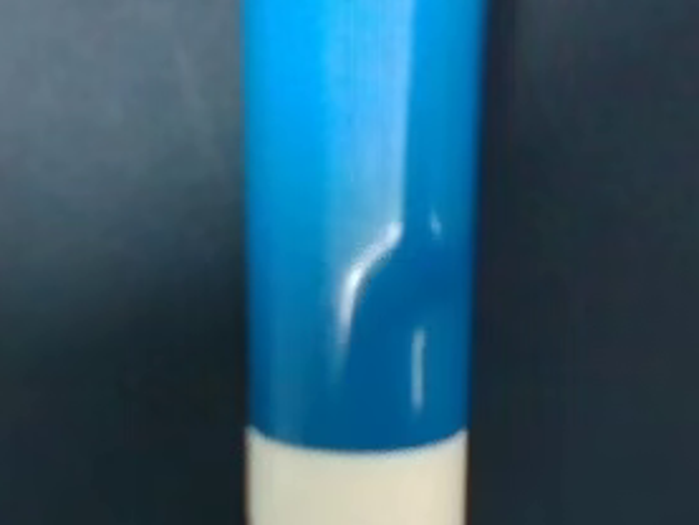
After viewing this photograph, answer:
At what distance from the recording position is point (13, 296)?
12.0cm

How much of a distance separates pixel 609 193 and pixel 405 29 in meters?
0.026

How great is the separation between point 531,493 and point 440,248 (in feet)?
0.089

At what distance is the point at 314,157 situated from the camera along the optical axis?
10.6cm

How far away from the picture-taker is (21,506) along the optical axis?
0.124m

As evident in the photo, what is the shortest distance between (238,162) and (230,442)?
2.3 centimetres

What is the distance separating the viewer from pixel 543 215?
0.121m

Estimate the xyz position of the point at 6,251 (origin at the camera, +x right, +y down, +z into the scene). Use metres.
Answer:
(-0.027, -0.001, 0.120)

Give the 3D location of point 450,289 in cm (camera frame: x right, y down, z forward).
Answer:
(0.7, 0.2, 11.0)

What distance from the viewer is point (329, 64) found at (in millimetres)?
104

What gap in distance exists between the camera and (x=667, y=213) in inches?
4.78

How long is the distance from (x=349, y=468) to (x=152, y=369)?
0.021 m

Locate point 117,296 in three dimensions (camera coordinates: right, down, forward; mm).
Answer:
(-18, 3, 121)

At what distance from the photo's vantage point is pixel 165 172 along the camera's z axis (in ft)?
0.392

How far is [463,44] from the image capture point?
10.7 centimetres

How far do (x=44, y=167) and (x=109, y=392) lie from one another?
1.9 centimetres

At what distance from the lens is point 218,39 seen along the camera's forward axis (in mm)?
118
